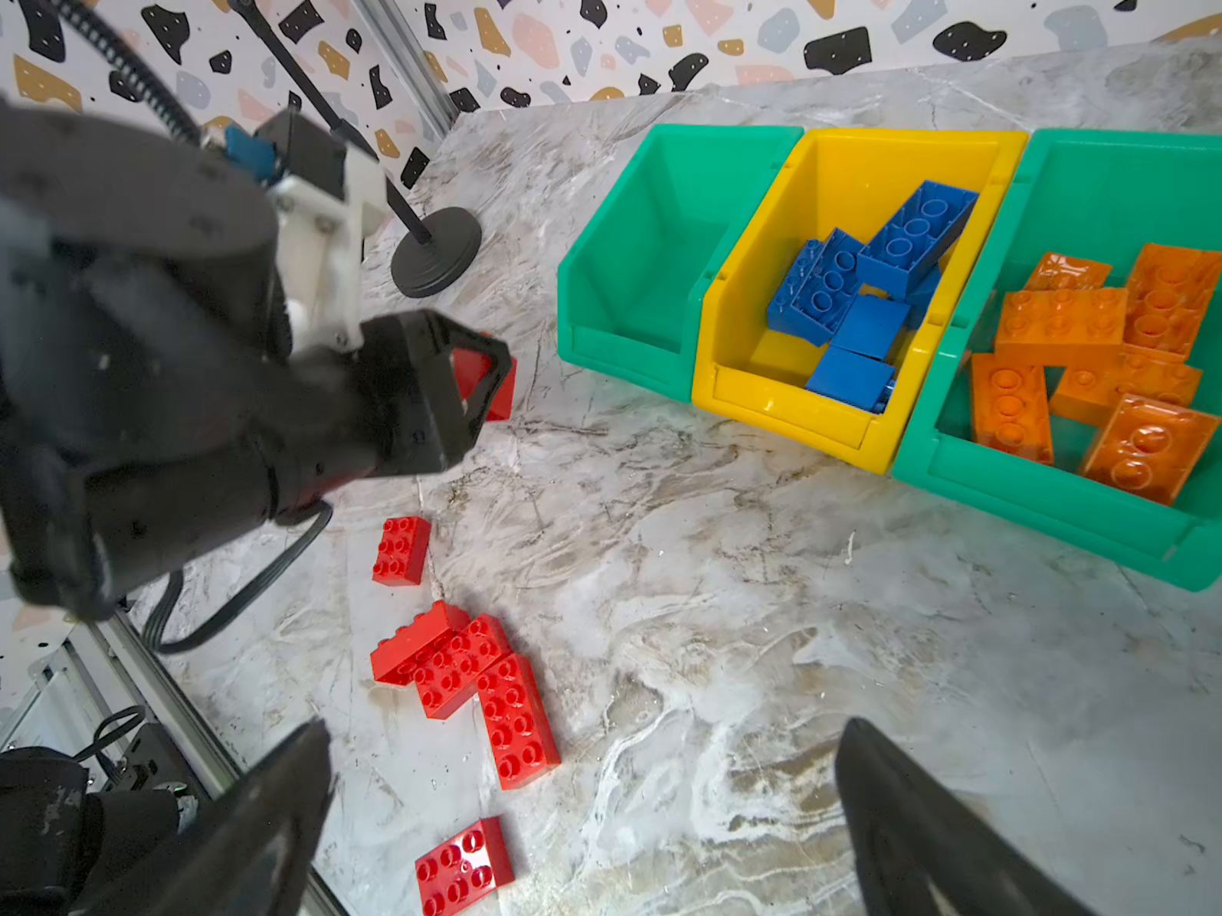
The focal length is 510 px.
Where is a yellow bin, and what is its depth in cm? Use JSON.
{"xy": [853, 170], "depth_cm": 33.2}
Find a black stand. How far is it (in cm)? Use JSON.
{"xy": [439, 246], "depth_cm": 56.9}
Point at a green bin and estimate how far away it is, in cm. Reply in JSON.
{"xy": [1108, 193], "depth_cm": 26.5}
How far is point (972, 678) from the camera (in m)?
0.248
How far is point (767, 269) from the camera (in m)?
0.339
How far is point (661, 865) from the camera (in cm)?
26.6
